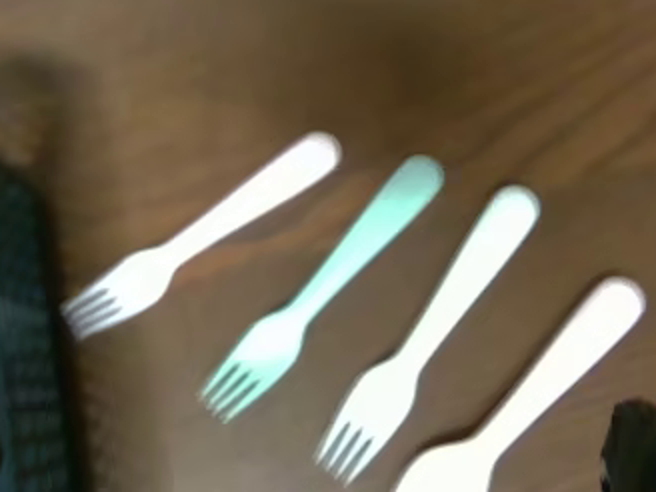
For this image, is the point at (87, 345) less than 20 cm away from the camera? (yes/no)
No.
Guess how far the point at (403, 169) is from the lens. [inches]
I'd say 13.1 in.
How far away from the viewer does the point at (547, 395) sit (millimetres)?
Somewhere near 308 mm.
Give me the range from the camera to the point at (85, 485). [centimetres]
About 31.4 cm from the camera.
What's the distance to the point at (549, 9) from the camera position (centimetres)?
The depth is 34.6 cm.
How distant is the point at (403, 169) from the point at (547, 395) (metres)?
Roughly 0.127 m.
